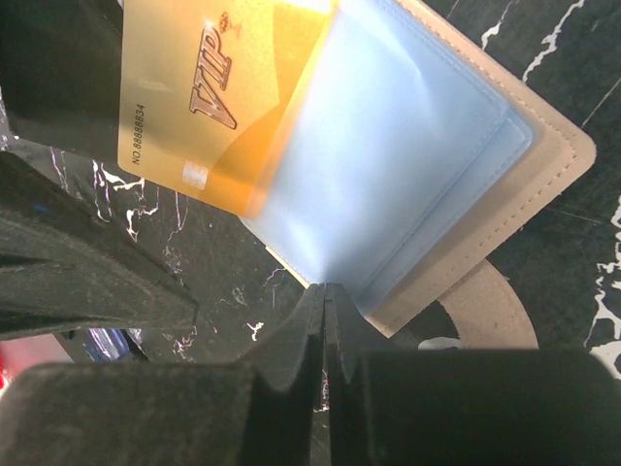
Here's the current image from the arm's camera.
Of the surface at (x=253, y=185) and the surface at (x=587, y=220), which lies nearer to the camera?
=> surface at (x=587, y=220)
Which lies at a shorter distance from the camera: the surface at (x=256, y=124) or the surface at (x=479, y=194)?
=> surface at (x=479, y=194)
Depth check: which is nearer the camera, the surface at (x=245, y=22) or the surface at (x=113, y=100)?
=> surface at (x=245, y=22)
